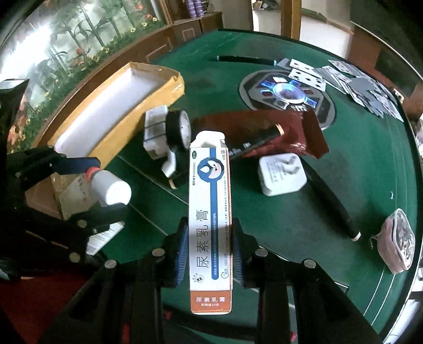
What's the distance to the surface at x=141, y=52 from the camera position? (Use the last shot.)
Maybe 33.4 inches.
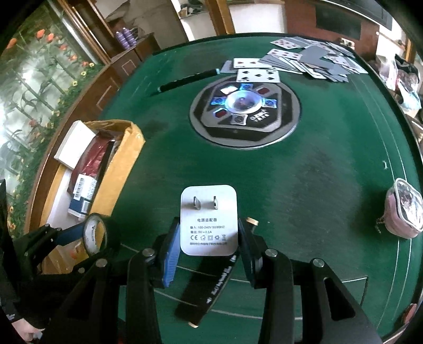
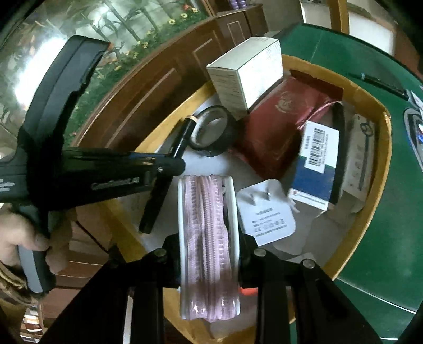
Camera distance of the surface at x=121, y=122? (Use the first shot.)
Estimated at 8.5 inches.
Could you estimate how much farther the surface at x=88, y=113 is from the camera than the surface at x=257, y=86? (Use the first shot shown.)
1.8 inches farther.
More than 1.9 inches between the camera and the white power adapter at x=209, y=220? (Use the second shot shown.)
Yes.
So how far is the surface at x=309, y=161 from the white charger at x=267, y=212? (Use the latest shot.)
Just about 2.1 inches.
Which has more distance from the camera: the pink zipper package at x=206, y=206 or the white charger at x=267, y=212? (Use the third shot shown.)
Probably the white charger.
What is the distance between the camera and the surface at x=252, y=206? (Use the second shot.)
Depth: 7.3 inches.
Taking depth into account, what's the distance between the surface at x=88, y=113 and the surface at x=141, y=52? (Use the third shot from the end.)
The distance is about 36.9 inches.
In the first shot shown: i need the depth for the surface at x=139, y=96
It's roughly 11.9 inches from the lens.
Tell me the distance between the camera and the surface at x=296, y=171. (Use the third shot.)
I'd estimate 4.4 inches.
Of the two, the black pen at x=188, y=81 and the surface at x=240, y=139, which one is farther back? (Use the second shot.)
The more distant is the black pen at x=188, y=81.
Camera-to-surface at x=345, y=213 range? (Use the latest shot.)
It's 4.3 inches away.
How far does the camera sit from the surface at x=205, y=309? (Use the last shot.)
Roughly 2.7 inches.
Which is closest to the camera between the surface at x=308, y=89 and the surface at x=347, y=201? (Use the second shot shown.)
The surface at x=347, y=201.
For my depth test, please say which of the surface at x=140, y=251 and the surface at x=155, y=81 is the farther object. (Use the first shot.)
The surface at x=155, y=81 sits farther back.
